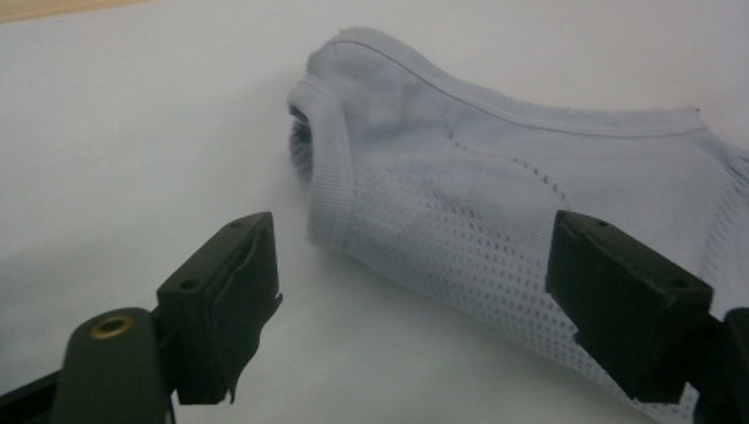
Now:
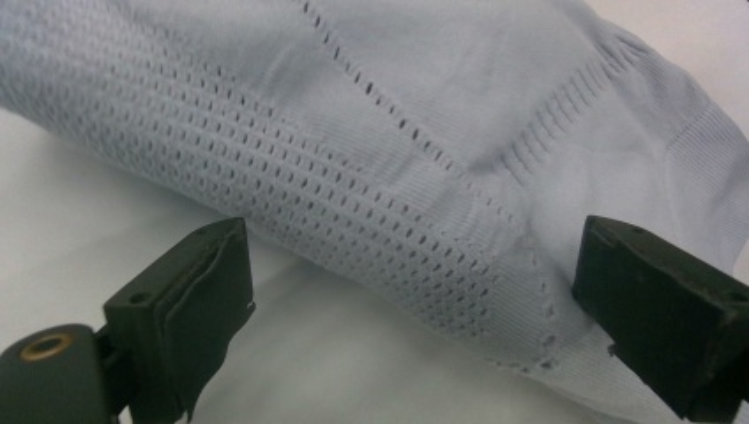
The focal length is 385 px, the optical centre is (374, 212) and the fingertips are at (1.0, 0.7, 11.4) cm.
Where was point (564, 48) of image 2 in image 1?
[712, 183]
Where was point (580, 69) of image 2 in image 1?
[723, 196]
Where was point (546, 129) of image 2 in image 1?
[713, 253]
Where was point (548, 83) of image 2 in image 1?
[709, 216]
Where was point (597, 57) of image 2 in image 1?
[729, 179]
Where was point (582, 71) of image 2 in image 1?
[724, 196]
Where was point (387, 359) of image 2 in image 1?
out of view
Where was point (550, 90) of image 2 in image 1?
[710, 221]
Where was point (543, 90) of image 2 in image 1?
[707, 224]
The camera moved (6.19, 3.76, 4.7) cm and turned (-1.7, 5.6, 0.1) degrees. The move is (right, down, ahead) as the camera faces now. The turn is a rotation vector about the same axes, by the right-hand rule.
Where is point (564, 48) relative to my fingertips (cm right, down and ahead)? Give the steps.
Match in image 1: (712, 183)
Lens distortion: small
Without the rotation = (712, 183) rotated by (1.7, -5.6, -0.1) degrees = (651, 174)
Shift in y = 174 − 48 = 126 px
Pixels from centre = 174 − 212 = -38 px
Depth = (focal length × move down − pixels from centre × move ahead) ÷ shift = (385 × 3.76 − (-38) × 4.7) ÷ 126 = (1447.6 − (-178.6)) ÷ 126 = 1626.2 ÷ 126 = 12.9 cm
Right of the camera = (x − centre x) × depth ÷ focal length = (564 − 374) × 12.9 ÷ 385 = 6.4 cm
Down from the camera = (y − centre y) × depth ÷ focal length = (48 − 212) × 12.9 ÷ 385 = -5.5 cm
Offset = (right, down, depth) − fingertips = (6.4, -5.5, 12.9) − (1.0, 0.7, 11.4) = (5.4, -6.2, 1.5) cm
If I closed now, would that point be between the fingertips? no
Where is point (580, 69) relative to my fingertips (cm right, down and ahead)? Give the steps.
Match in image 1: (723, 196)
Lens distortion: small
Without the rotation = (723, 196) rotated by (1.7, -5.6, -0.1) degrees = (660, 186)
Shift in y = 186 − 69 = 117 px
Pixels from centre = 186 − 212 = -26 px
Depth = (focal length × move down − pixels from centre × move ahead) ÷ shift = (385 × 3.76 − (-26) × 4.7) ÷ 117 = (1447.6 − (-122.2)) ÷ 117 = 1569.8 ÷ 117 = 13.4 cm
Right of the camera = (x − centre x) × depth ÷ focal length = (580 − 374) × 13.4 ÷ 385 = 7.2 cm
Down from the camera = (y − centre y) × depth ÷ focal length = (69 − 212) × 13.4 ÷ 385 = -5.0 cm
Offset = (right, down, depth) − fingertips = (7.2, -5.0, 13.4) − (1.0, 0.7, 11.4) = (6.2, -5.7, 2.0) cm
If I closed now, would that point be between the fingertips? no
